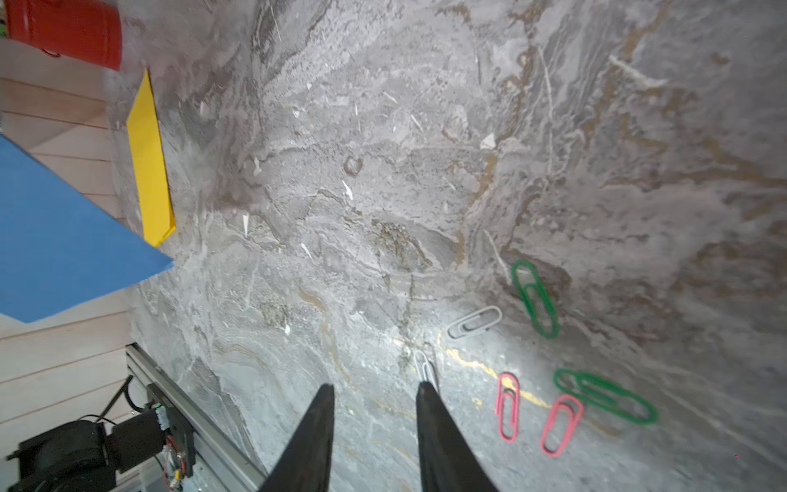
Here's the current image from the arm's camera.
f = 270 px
Fingertips to the green paperclip seen at (588, 395): how far, in cm? Answer in JSON.
Answer: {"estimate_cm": 7.6}
